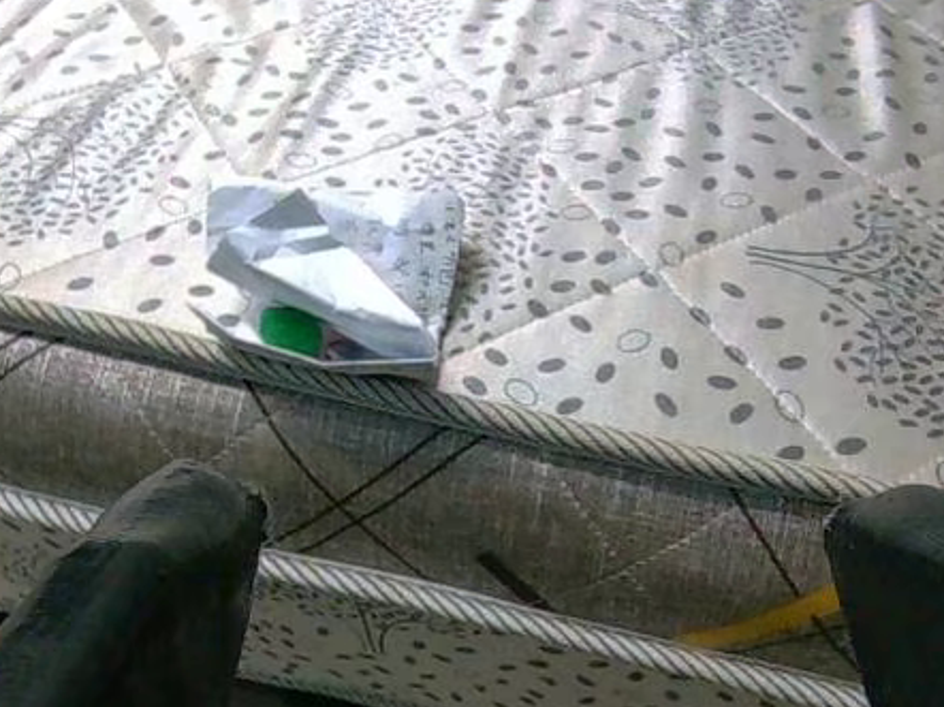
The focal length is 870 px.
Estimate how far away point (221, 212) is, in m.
0.276
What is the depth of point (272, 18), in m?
0.385
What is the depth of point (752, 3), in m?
0.391
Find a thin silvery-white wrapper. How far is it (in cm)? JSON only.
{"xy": [325, 257], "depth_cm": 23.9}
